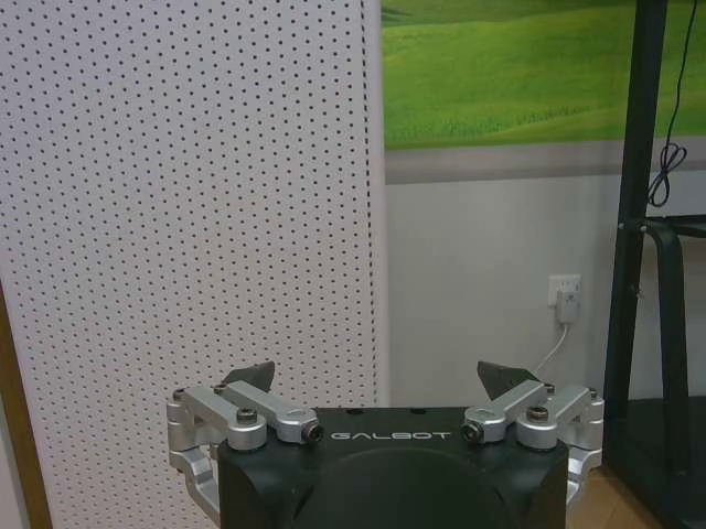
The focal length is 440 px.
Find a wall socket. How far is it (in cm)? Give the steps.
Location: (569, 281)
Edges: (548, 290), (580, 290)
Size in pixels = 580 - 548 = 32 px
True size ≈ 8.5 cm
Distance from the camera = focal length · true size / size in pixels = 440 · 8.5 / 32 = 116.9 cm
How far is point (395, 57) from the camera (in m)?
1.053
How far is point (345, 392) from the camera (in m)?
0.649
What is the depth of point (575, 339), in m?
1.191
